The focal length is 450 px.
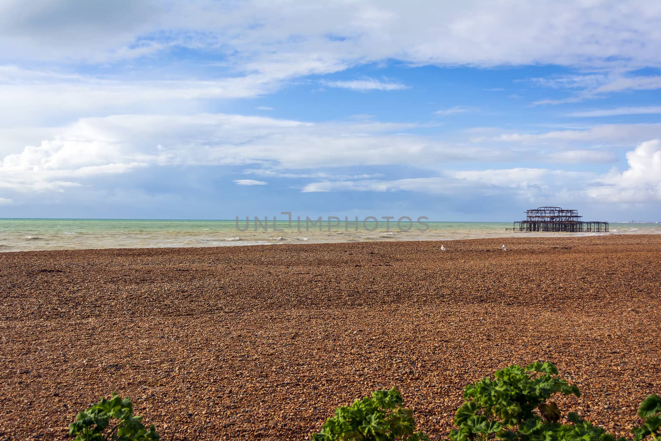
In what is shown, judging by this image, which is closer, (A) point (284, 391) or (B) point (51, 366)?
(A) point (284, 391)

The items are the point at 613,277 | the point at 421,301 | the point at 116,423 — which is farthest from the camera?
the point at 613,277

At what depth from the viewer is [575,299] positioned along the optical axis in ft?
25.9

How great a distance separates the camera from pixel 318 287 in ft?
29.1

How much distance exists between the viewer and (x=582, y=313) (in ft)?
22.7

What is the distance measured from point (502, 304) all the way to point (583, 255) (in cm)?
756

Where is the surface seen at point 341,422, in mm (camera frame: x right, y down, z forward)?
(50, 900, 2014)

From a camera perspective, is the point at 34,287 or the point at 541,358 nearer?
the point at 541,358

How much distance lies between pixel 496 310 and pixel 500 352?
2343 mm

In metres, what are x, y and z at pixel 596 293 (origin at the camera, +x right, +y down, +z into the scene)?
(4.85, 1.34, 8.24)

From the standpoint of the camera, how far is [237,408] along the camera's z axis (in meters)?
3.51

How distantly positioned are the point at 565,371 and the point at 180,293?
6419 millimetres

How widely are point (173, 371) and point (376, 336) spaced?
2.33 metres

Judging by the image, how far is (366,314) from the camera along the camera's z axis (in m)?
6.74

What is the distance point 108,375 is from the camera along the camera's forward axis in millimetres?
4282

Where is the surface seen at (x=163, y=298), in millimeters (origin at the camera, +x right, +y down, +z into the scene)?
(-2922, 1370, 7916)

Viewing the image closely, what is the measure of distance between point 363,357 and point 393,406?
2.63 meters

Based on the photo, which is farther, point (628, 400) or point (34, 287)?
point (34, 287)

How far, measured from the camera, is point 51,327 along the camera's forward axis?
6225mm

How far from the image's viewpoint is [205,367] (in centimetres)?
443

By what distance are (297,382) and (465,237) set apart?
29760mm

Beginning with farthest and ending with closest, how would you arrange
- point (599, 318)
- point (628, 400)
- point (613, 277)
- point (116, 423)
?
point (613, 277), point (599, 318), point (628, 400), point (116, 423)

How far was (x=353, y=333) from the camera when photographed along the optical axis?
5.59 metres
